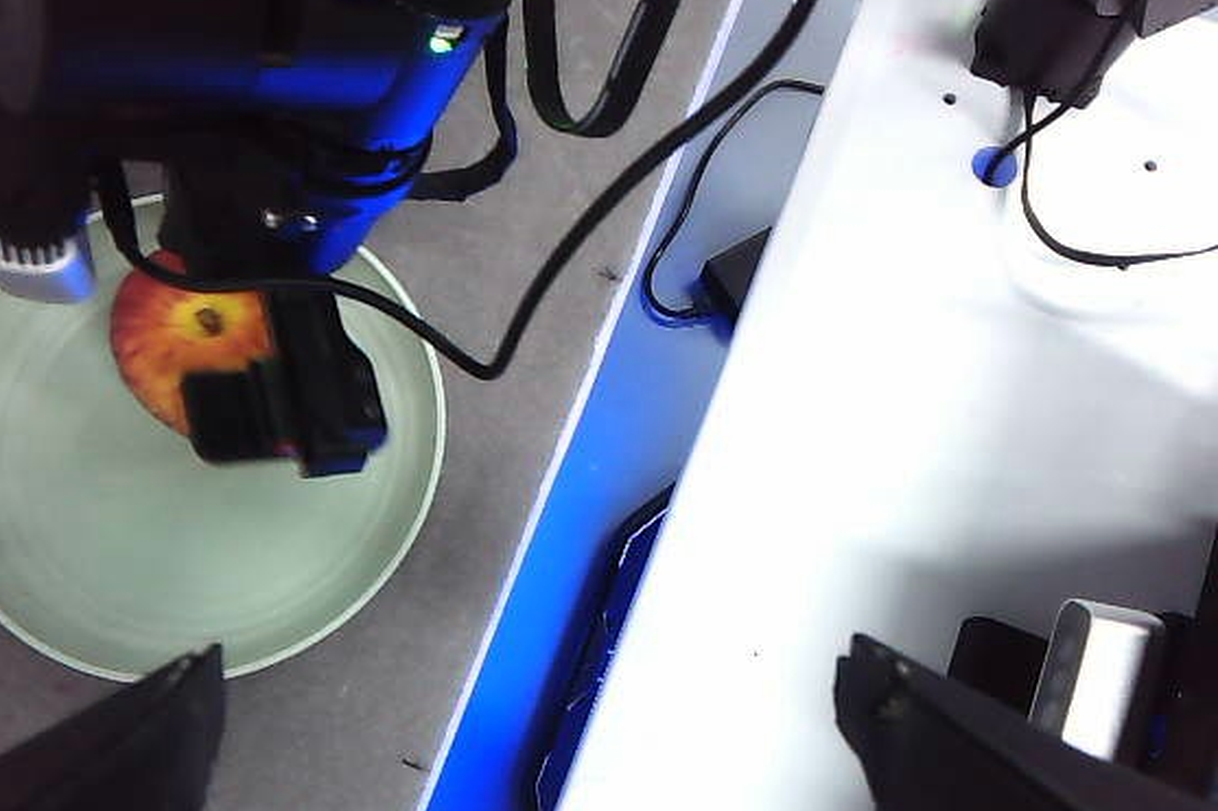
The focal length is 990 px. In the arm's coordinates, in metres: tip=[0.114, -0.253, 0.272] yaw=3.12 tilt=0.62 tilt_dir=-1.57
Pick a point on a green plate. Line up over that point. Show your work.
Green plate: pixel (121, 551)
Spot straight below the gripper: (550, 717)
Error right in the image ≈ -0.171 m
Error up in the image ≈ 0.066 m
Image right, in the arm's axes = (cos(yaw), sin(yaw)) = (cos(3.12), sin(3.12)) = (-1.000, 0.022)
Image up, in the arm's axes = (-sin(yaw), cos(yaw)) = (-0.022, -1.000)
Move = error right · image right + error up · image up = -0.171 · (-1.000, 0.022) + 0.066 · (-0.022, -1.000) = (0.170, -0.070) m
Target = tip + move = (0.114, -0.253) + (0.170, -0.070) = (0.284, -0.323) m
Length of the move = √(0.170² + (-0.070)²) = 0.184 m
Lined up before moving (within 0.02 m)? 0.184 ≥ 0.02, so no
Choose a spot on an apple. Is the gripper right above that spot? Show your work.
Apple: pixel (171, 333)
Spot straight below the gripper: (550, 717)
Error right in the image ≈ -0.144 m
Error up in the image ≈ 0.146 m
Image right, in the arm's axes = (cos(yaw), sin(yaw)) = (cos(3.12), sin(3.12)) = (-1.000, 0.022)
Image up, in the arm's axes = (-sin(yaw), cos(yaw)) = (-0.022, -1.000)
Move = error right · image right + error up · image up = -0.144 · (-1.000, 0.022) + 0.146 · (-0.022, -1.000) = (0.141, -0.149) m
Target = tip + move = (0.114, -0.253) + (0.141, -0.149) = (0.255, -0.402) m
Length of the move = √(0.141² + (-0.149)²) = 0.205 m
Lined up (within 0.02 m)? 0.205 ≥ 0.02, so no
